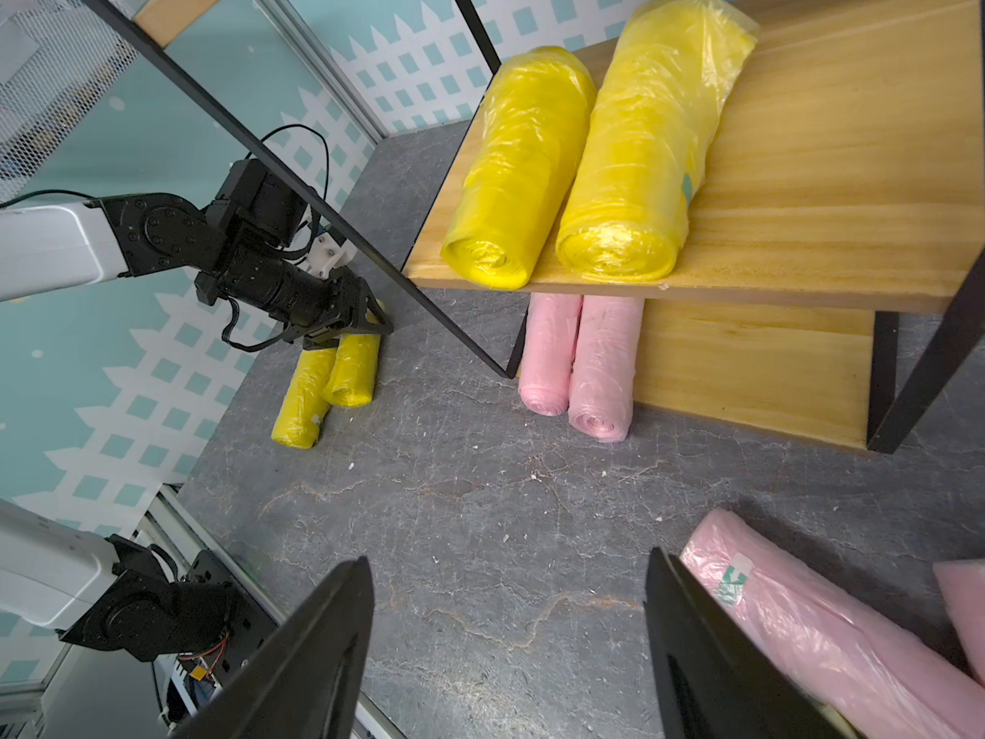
How much does the wrist need to advance for the fingertips to be even with the pink roll near x=815, y=627?
[A] 5.7 inches
[B] 8.1 inches
[C] 2.8 inches
[D] 4.0 inches
[C] 2.8 inches
Which direction and how far sideways to align the fingertips with the pink roll near x=815, y=627?
[A] right: 6.3 inches
[B] left: 6.3 inches
[A] right: 6.3 inches
In this wrist-cam shot, should you move up or down to point straight at the pink roll near x=815, y=627?
[A] up
[B] down
[B] down
